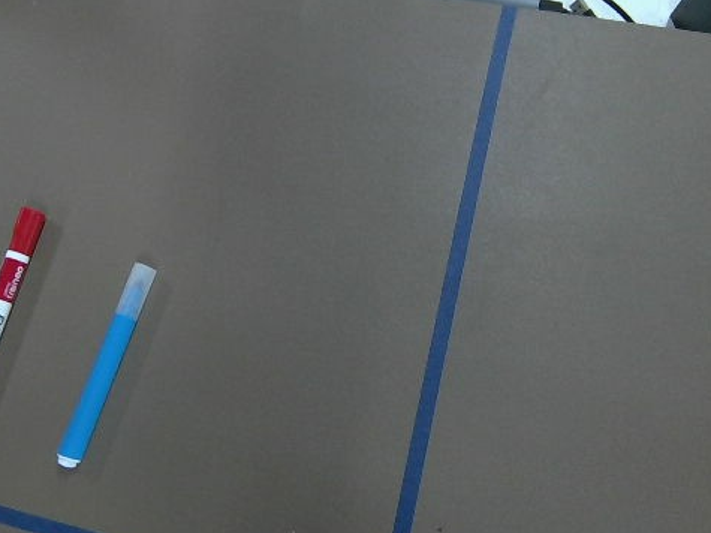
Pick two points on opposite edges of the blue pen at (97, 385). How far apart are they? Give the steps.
True span ~ 13.3 cm
Endpoints: (66, 466), (145, 265)
Span in pixels = sqrt((145 - 66)**2 + (466 - 265)**2) = 216 px
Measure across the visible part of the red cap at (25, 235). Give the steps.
True span ~ 2.9 cm
Endpoints: (20, 251), (34, 210)
Span in pixels = sqrt((34 - 20)**2 + (251 - 210)**2) = 43 px
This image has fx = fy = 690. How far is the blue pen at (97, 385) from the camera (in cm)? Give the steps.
Distance = focal length * true span / span in pixels = 690 * 13.3 / 216 = 42.5 cm
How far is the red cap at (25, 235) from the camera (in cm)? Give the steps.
Distance = focal length * true span / span in pixels = 690 * 2.9 / 43 = 46.5 cm
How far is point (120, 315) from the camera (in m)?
0.439
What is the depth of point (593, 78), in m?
0.451
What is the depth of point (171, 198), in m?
0.465
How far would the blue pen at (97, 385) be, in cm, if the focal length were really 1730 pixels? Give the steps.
Distance = focal length * true span / span in pixels = 1730 * 13.3 / 216 = 106.5 cm
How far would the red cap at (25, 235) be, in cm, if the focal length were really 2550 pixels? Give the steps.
Distance = focal length * true span / span in pixels = 2550 * 2.9 / 43 = 172.0 cm
